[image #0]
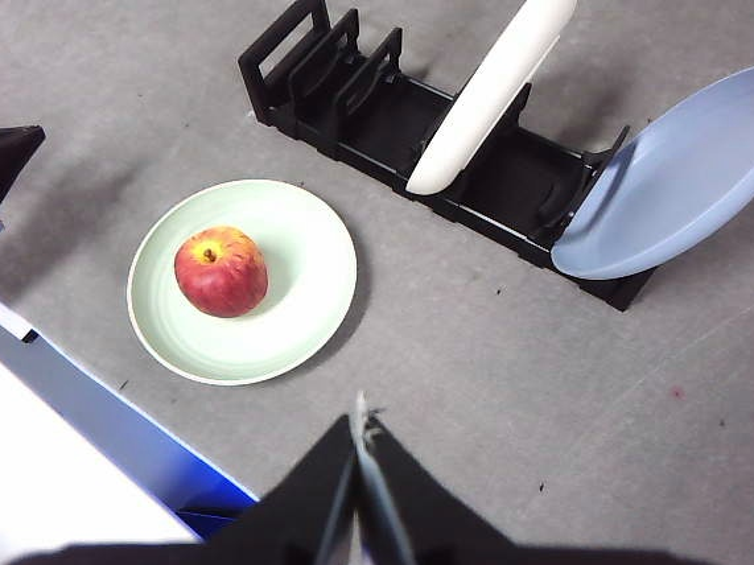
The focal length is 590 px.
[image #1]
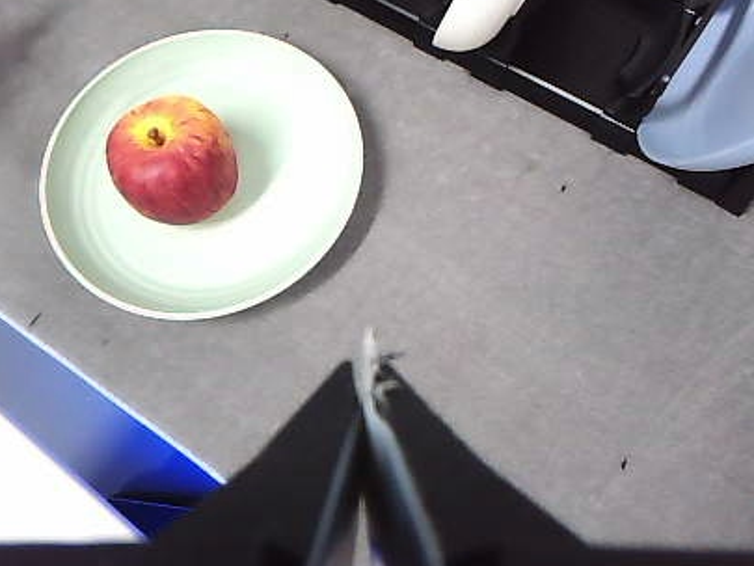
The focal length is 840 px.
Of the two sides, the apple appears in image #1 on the left.
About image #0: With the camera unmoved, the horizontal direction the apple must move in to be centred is right.
